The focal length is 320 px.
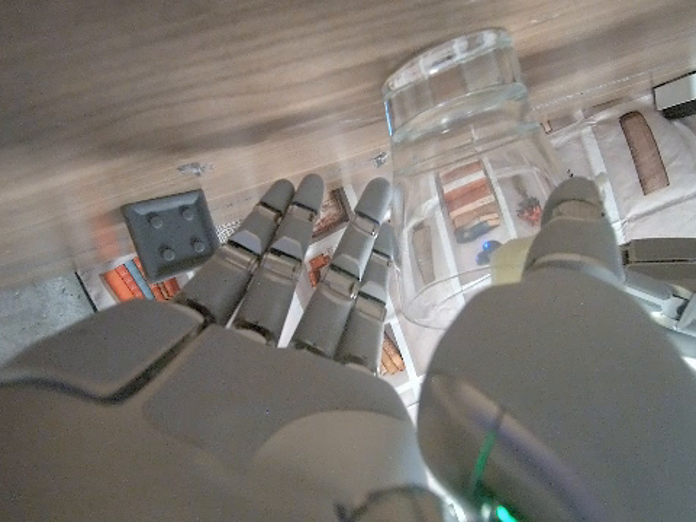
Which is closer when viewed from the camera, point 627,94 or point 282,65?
point 282,65

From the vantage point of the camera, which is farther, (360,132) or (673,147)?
(673,147)

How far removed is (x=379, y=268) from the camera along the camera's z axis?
142 mm

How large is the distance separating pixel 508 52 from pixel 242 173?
0.184 metres

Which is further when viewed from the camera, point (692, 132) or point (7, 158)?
point (692, 132)

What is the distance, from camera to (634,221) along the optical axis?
0.687 m

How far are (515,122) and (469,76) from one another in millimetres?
23

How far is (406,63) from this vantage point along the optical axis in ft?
0.417

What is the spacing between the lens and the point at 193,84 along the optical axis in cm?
10.0

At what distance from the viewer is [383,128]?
0.246 m

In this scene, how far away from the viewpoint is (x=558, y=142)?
0.683 m

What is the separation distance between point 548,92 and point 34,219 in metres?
0.428

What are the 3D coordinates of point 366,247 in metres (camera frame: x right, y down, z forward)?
(0.008, -0.005, 0.139)

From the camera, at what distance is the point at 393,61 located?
13.1 cm

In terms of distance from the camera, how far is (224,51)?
0.089 meters

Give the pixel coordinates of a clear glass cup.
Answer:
[463,138]

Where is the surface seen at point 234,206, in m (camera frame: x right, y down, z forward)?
(-0.147, -0.064, 0.415)

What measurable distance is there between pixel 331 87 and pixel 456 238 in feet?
0.256
